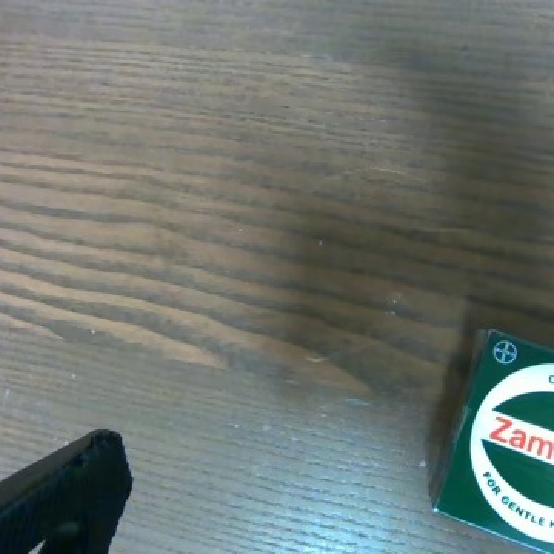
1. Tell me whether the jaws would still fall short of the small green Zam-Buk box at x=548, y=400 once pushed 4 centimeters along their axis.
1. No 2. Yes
2
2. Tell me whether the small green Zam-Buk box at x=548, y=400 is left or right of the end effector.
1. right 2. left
1
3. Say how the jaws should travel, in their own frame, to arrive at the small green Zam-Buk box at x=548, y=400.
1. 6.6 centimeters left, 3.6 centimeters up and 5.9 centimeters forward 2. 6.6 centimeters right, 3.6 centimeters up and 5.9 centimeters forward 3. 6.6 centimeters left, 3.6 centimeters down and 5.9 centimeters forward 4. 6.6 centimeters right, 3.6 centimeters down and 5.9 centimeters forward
4
